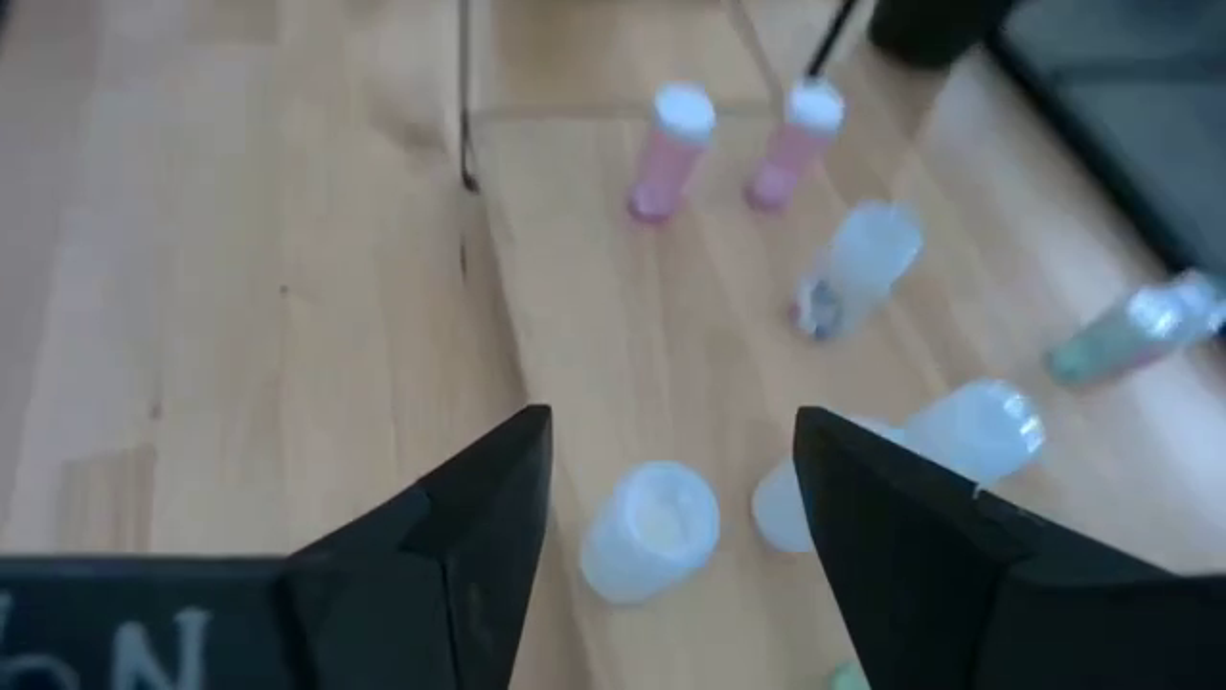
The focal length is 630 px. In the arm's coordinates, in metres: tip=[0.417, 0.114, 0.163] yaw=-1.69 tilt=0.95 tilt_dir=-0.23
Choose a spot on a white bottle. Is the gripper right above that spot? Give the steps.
White bottle: pixel (648, 528)
Spot straight below the gripper: (585, 598)
Error right in the picture ≈ 0.011 m
Error up in the picture ≈ 0.008 m
Picture right, in the arm's axes = (cos(yaw), sin(yaw)) = (cos(-1.69), sin(-1.69)) = (-0.119, -0.993)
Picture up, in the arm's axes = (-sin(yaw), cos(yaw)) = (0.993, -0.119)
Move = error right * picture right + error up * picture up = 0.011 * (-0.119, -0.993) + 0.008 * (0.993, -0.119) = (0.007, -0.012) m
Goal = tip + move = (0.417, 0.114) + (0.007, -0.012) = (0.424, 0.102) m
Distance to move = sqrt(0.007^2 + (-0.012)^2) = 0.014 m
Lined up (within 0.02 m)? 0.014 < 0.02, so yes
